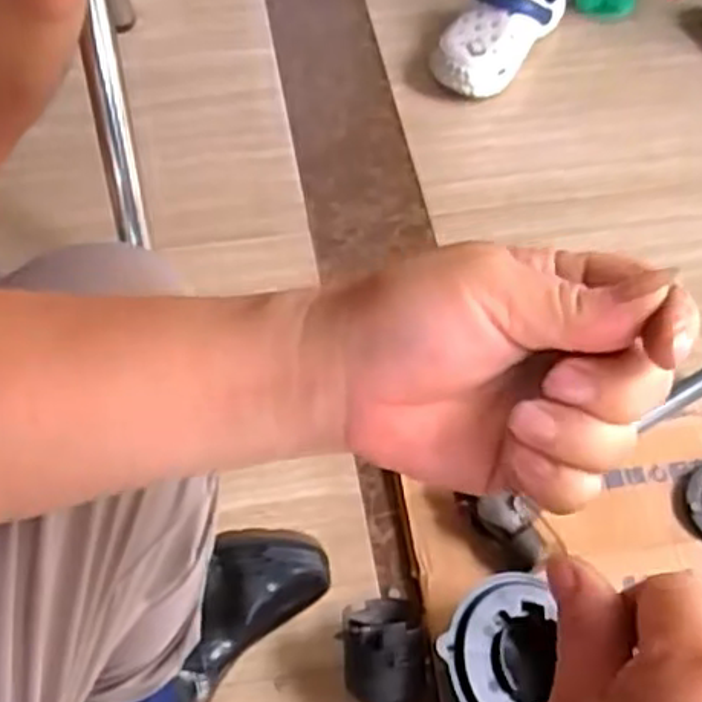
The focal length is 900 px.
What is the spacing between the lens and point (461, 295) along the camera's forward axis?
0.288 m

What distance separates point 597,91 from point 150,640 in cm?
110.6

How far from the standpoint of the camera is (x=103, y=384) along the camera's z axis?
0.324 m

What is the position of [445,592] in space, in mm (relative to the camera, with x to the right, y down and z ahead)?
(89, 230, 825)

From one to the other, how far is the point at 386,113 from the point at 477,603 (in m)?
0.809

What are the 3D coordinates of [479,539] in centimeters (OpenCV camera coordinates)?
(12.3, 18.3, 84.7)

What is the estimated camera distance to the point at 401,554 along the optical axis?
0.865 m

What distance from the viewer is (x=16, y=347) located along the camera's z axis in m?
0.324

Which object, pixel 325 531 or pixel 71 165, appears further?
pixel 71 165

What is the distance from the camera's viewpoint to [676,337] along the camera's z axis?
272 mm

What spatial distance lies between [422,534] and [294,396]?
58.3cm

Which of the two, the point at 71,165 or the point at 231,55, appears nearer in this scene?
the point at 71,165

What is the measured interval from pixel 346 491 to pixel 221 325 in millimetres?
608

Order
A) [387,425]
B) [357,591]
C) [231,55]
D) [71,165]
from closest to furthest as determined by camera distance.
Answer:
[387,425], [357,591], [71,165], [231,55]

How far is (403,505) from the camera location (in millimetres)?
898

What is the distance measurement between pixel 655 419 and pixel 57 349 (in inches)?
29.47

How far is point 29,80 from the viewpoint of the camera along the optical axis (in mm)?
866

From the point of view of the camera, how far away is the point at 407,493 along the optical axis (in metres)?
0.895

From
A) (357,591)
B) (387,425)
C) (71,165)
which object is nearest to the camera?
(387,425)

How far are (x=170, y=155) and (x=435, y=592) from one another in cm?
78.0

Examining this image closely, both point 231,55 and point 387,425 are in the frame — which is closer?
point 387,425

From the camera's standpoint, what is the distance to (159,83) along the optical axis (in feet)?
4.592

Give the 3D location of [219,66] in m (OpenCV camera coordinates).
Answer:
(-0.198, -0.417, 1.416)
